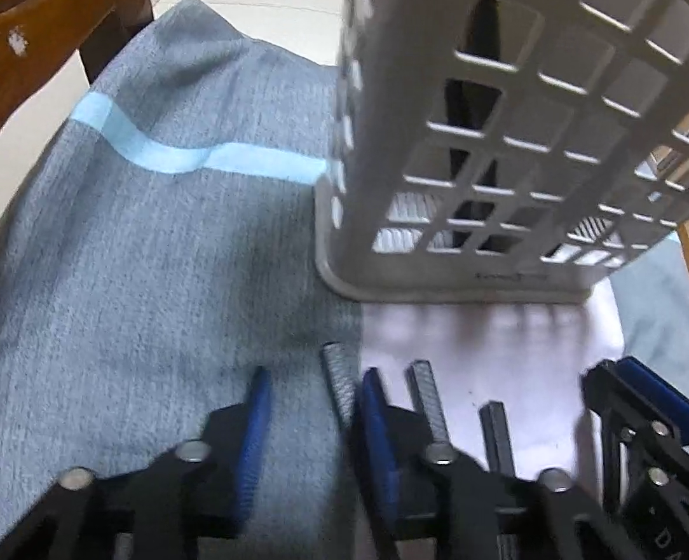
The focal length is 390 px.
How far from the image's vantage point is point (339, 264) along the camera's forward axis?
132 millimetres

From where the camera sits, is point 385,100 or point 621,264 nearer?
point 385,100

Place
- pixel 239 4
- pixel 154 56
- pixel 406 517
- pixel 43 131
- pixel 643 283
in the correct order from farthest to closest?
pixel 239 4 → pixel 43 131 → pixel 643 283 → pixel 154 56 → pixel 406 517

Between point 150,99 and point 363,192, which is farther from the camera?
point 150,99

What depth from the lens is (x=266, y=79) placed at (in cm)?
18.9

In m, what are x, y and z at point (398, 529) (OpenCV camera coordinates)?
(0.011, 0.047, 0.063)

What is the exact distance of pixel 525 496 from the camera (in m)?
0.07

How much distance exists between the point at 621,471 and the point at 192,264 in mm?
195

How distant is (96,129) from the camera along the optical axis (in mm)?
125

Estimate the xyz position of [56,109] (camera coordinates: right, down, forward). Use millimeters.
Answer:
(-592, -363, 594)

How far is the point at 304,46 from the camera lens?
888 millimetres

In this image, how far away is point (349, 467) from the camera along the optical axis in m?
0.12

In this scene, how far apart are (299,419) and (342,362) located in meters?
0.02

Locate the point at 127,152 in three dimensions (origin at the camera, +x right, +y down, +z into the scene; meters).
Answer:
(-0.093, -0.056, 0.144)

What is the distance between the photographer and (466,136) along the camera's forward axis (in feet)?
0.24

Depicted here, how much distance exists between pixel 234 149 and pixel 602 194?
0.14 meters

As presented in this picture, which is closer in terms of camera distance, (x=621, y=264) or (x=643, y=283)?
(x=621, y=264)

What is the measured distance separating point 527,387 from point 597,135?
0.10 metres

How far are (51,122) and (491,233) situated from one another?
86.0cm

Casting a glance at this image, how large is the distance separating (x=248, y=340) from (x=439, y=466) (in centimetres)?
7.9

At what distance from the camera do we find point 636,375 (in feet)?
0.42

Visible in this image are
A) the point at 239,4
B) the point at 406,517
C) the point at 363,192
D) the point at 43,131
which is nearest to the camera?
the point at 406,517

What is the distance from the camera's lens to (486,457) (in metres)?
0.12
